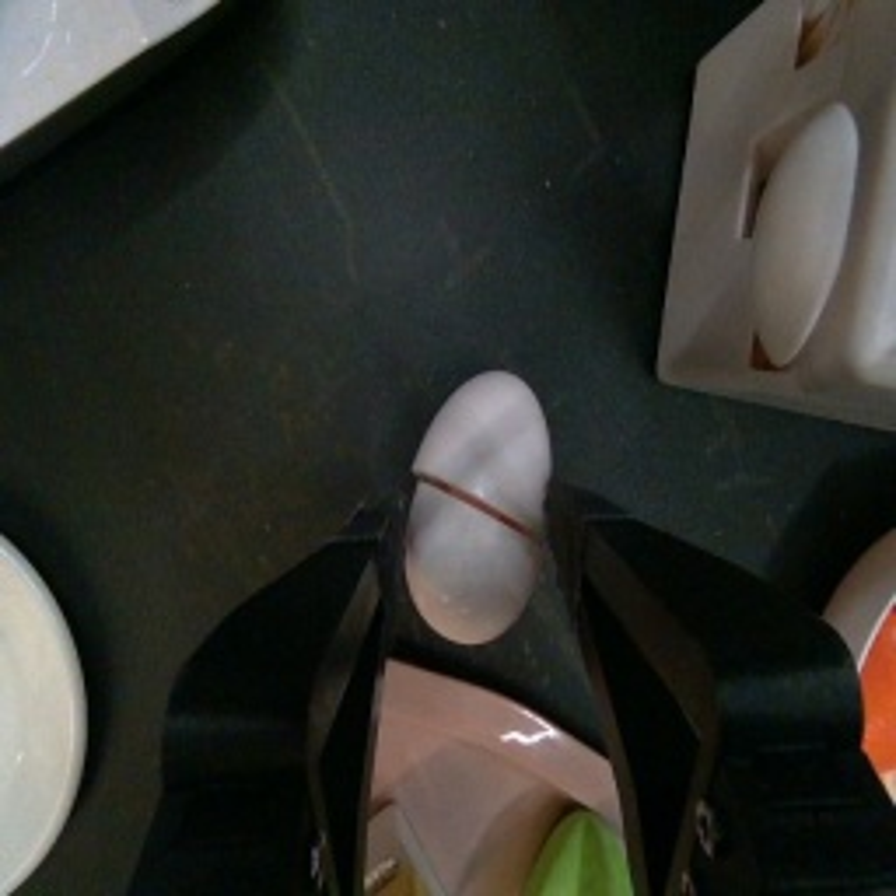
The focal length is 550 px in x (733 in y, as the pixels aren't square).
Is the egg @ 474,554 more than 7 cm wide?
no
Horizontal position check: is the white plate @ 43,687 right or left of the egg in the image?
left
